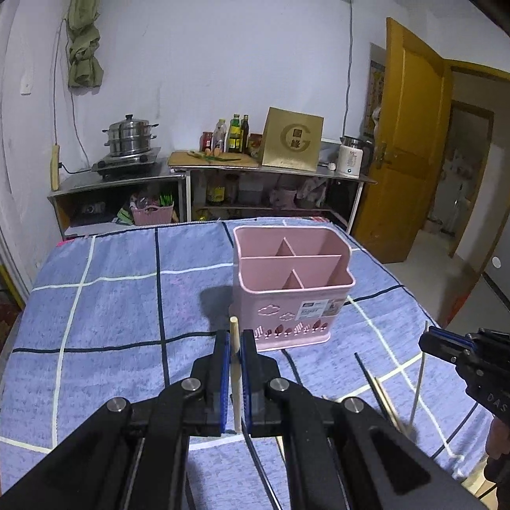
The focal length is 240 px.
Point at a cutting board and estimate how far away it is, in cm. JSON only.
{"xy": [179, 158], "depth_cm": 112.2}
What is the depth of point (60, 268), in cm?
42.0
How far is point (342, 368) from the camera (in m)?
0.297
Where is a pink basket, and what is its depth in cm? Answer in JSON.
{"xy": [292, 282], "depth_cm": 30.0}
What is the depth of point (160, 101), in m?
1.152
